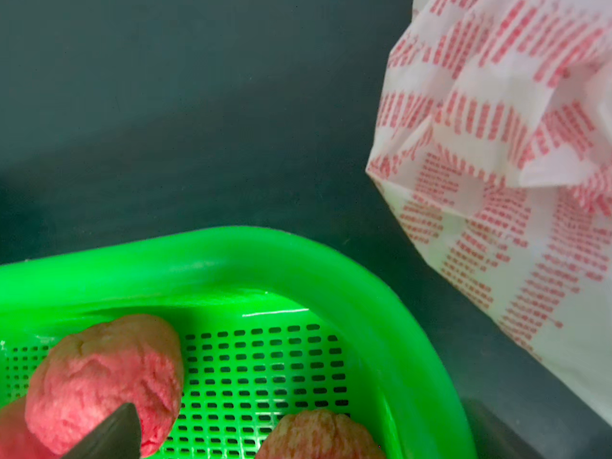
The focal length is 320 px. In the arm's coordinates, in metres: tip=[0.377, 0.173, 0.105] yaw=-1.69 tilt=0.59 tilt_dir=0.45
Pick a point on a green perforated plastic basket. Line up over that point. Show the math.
Green perforated plastic basket: at (299, 334)
Going straight down, the gripper lands at: (336, 351)
Error right in the image ≈ -0.020 m
Error up in the image ≈ 0.007 m
Image right, in the arm's axes = (cos(yaw), sin(yaw)) = (cos(-1.69), sin(-1.69)) = (-0.119, -0.993)
Image up, in the arm's axes = (-sin(yaw), cos(yaw)) = (0.993, -0.119)
Move = error right × image right + error up × image up = -0.020 × (-0.119, -0.993) + 0.007 × (0.993, -0.119) = (0.009, 0.019) m
Target = tip + move = (0.377, 0.173) + (0.009, 0.019) = (0.386, 0.192) m
Distance to move = √(0.009² + 0.019²) = 0.021 m
Already lined up (within 0.02 m)? 0.021 ≥ 0.02, so no
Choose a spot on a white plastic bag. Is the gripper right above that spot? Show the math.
White plastic bag: at (557, 163)
Going straight down, the gripper lands at: (336, 351)
Error right in the image ≈ 0.073 m
Error up in the image ≈ 0.072 m
Image right, in the arm's axes = (cos(yaw), sin(yaw)) = (cos(-1.69), sin(-1.69)) = (-0.119, -0.993)
Image up, in the arm's axes = (-sin(yaw), cos(yaw)) = (0.993, -0.119)
Move = error right × image right + error up × image up = 0.073 × (-0.119, -0.993) + 0.072 × (0.993, -0.119) = (0.063, -0.081) m
Target = tip + move = (0.377, 0.173) + (0.063, -0.081) = (0.440, 0.092) m
Distance to move = √(0.063² + (-0.081)²) = 0.103 m
Lined up (within 0.02 m)? 0.103 ≥ 0.02, so no
